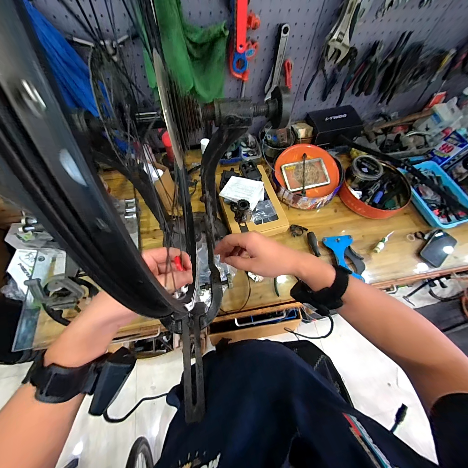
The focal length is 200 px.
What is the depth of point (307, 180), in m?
0.793
